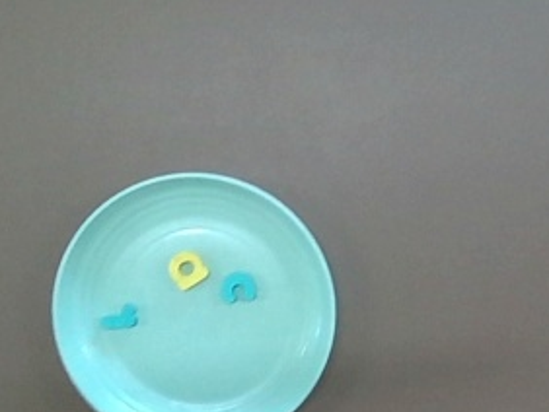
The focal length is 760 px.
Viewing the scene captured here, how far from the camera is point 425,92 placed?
55.5 cm

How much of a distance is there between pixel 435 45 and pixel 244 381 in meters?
0.282

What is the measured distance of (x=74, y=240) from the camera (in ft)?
1.754

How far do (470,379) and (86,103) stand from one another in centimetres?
34.6

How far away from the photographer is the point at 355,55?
21.92 inches

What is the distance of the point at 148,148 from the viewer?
561 millimetres

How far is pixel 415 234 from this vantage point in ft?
1.818

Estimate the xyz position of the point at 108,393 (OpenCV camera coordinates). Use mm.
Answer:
(-120, 136, 543)

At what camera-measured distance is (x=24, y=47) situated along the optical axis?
56.4 centimetres

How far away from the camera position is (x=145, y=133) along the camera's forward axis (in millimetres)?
561

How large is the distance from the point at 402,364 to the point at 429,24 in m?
0.249

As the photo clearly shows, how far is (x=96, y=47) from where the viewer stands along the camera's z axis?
1.845ft

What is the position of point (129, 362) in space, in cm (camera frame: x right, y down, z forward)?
(-10.6, 11.6, 55.5)

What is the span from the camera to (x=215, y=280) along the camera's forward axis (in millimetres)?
554

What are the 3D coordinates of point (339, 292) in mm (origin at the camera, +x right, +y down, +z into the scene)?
(49, 64, 555)

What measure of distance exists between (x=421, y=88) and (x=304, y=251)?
0.480 ft

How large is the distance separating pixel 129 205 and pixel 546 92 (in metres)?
0.312

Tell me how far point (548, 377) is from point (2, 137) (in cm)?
43.9
